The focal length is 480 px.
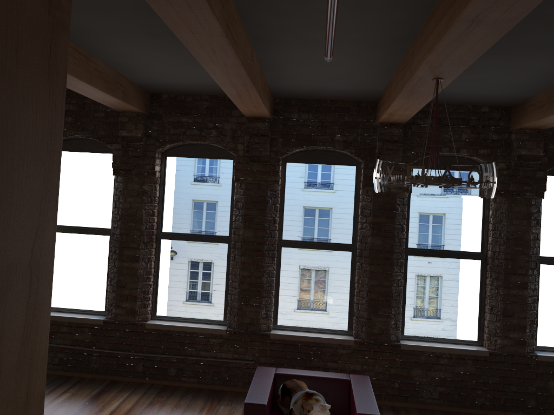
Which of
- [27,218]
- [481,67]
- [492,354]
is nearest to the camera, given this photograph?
[27,218]

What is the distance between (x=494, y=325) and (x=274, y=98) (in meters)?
3.54

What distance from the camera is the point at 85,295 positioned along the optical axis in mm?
5857

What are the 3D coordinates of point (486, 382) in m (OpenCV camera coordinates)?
(2.30, 2.17, 5.26)

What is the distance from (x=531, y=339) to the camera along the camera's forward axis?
17.4ft

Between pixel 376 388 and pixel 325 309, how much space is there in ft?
3.35

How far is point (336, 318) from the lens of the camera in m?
5.59

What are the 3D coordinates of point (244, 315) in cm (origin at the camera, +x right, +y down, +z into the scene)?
(-37, 150, 551)

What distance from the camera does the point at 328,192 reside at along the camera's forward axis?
5674 mm

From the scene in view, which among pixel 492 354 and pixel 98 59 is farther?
pixel 492 354

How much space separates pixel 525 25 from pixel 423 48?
637mm

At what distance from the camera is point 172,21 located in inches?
98.4

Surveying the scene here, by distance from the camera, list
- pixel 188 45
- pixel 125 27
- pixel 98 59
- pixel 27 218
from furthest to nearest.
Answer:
pixel 98 59, pixel 125 27, pixel 188 45, pixel 27 218

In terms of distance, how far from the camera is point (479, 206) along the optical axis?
217 inches

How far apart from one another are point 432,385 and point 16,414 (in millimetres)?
5221

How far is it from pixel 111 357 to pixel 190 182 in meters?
2.25

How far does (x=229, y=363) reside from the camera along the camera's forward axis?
18.1 ft

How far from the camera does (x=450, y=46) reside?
2640 mm

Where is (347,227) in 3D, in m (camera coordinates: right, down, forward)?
(0.83, 0.49, 5.64)

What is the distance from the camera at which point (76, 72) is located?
3.94m

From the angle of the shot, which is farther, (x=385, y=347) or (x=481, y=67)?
(x=385, y=347)

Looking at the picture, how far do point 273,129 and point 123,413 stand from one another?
3363 mm
